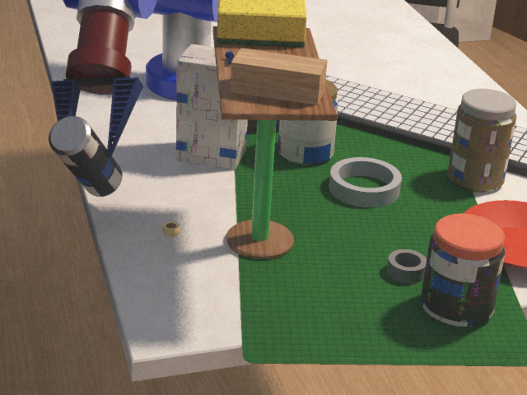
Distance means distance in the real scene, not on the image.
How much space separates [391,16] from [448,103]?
1.271ft

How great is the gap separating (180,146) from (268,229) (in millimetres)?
241

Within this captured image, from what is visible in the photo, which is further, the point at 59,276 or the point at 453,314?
the point at 59,276

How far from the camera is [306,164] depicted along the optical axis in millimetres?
1528

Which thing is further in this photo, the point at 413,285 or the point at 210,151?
the point at 210,151

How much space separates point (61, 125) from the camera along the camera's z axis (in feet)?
4.209

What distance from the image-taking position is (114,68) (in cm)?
135.1

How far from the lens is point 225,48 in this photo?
1271mm

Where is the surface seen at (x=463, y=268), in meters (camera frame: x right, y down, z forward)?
(0.220, 0.078, 1.173)

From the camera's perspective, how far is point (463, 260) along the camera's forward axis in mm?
1172

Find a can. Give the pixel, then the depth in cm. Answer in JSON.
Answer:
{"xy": [85, 155], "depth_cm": 128.3}

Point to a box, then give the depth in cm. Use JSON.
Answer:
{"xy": [203, 113], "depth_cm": 147.8}

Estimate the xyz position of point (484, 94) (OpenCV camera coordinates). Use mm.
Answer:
(305, -143, 1470)

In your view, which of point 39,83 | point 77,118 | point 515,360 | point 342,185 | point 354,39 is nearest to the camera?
point 515,360

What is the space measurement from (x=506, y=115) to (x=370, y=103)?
11.90 inches

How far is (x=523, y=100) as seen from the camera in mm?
3737

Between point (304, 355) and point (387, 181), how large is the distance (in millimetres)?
408

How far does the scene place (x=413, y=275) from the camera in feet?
4.210

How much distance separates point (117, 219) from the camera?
4.538 ft
